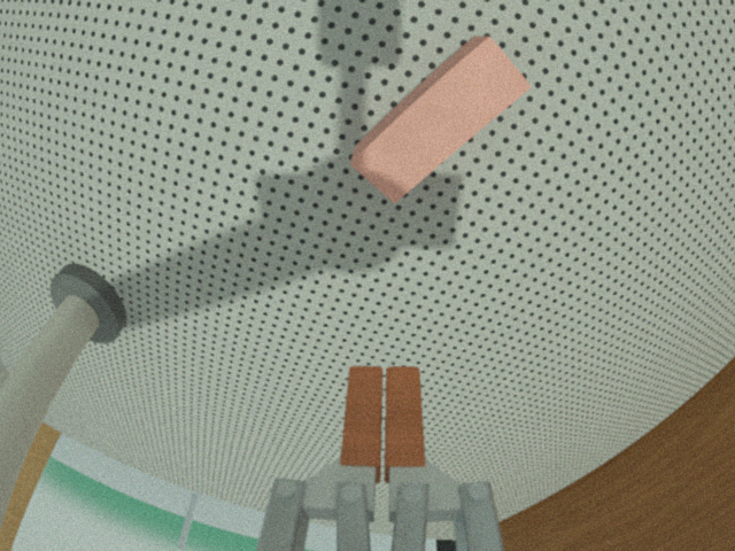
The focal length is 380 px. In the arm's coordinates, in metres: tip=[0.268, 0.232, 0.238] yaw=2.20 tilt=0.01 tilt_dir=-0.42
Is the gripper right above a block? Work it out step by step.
Block: pixel (439, 117)
Where the gripper would land: (388, 185)
Offset right in the image ≈ 0.025 m
Offset up in the image ≈ 0.053 m
Image right, in the arm's axes = (cos(yaw), sin(yaw)) = (cos(2.20), sin(2.20)) = (-0.589, 0.808)
Image up, in the arm's axes = (-sin(yaw), cos(yaw)) = (-0.808, -0.589)
Move = offset right · image right + offset up · image up = 0.025 · (-0.589, 0.808) + 0.053 · (-0.808, -0.589) = (-0.058, -0.011) m
New position = tip + move = (0.268, 0.232) + (-0.058, -0.011) = (0.210, 0.221) m
Distance to move = √((-0.058)² + (-0.011)²) = 0.059 m
Lined up (within 0.02 m)? 0.059 ≥ 0.02, so no
